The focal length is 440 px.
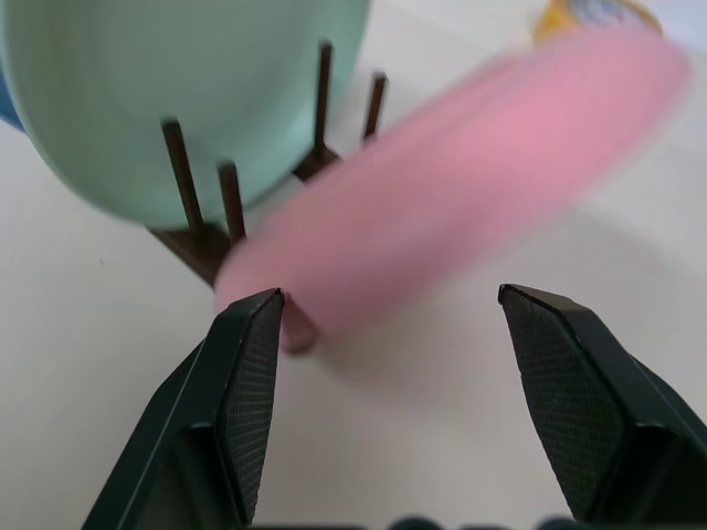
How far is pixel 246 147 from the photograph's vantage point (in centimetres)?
25.9

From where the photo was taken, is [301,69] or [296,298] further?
[301,69]

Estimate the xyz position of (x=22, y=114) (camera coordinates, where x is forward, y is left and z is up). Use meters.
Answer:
(0.140, 0.105, 0.049)

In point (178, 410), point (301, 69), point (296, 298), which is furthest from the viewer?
point (301, 69)

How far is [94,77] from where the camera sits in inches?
6.44

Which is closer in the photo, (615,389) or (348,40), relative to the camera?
(615,389)

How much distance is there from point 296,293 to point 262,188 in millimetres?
169

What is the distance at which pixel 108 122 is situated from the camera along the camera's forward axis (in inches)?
6.99

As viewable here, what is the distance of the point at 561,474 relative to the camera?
0.076 meters

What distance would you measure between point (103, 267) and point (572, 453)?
9.26 inches

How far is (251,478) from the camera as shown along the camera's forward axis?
7.1cm

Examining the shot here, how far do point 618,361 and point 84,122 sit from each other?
0.620 ft

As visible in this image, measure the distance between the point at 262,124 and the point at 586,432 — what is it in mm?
238

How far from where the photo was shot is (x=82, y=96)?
162 mm

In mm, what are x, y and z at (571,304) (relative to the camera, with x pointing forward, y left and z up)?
(82, -42, -7)

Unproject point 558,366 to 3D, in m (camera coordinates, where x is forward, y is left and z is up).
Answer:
(0.076, -0.037, -0.018)

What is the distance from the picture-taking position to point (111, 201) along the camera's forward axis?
0.622 ft

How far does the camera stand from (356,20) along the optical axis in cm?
26.0

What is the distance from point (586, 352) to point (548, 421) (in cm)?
1.9

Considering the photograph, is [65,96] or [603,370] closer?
[603,370]

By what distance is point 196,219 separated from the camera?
0.219m

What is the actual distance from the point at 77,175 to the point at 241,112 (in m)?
0.097

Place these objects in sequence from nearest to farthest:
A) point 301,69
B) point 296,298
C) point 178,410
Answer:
point 178,410 → point 296,298 → point 301,69
